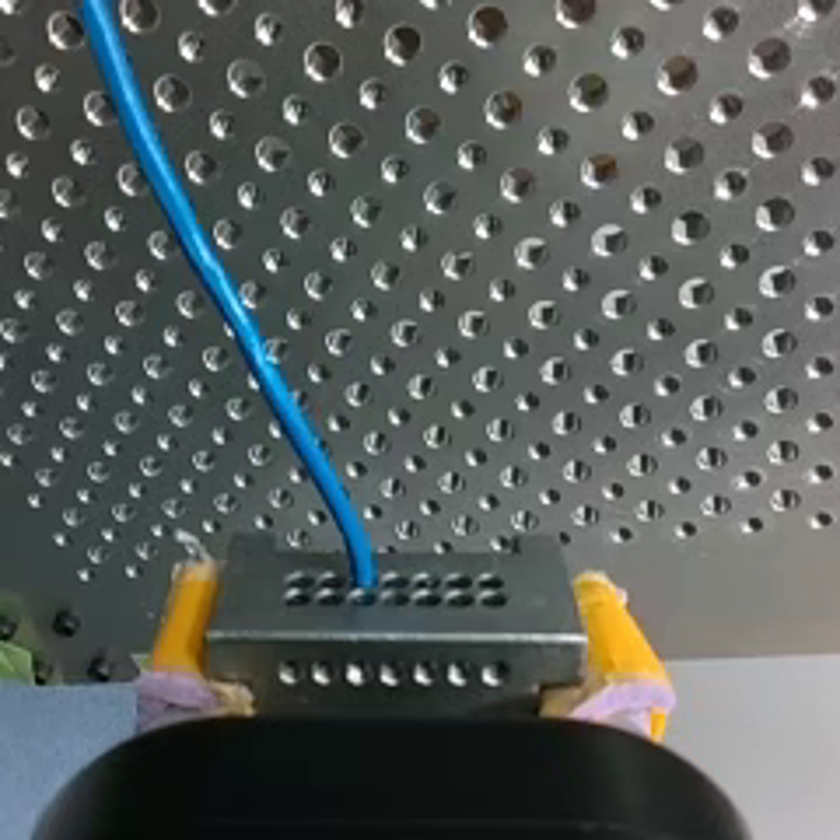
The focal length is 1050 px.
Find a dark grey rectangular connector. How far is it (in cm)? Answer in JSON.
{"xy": [446, 642], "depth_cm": 11.3}
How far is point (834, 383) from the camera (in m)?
0.294
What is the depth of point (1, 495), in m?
0.378
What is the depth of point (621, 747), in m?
0.083
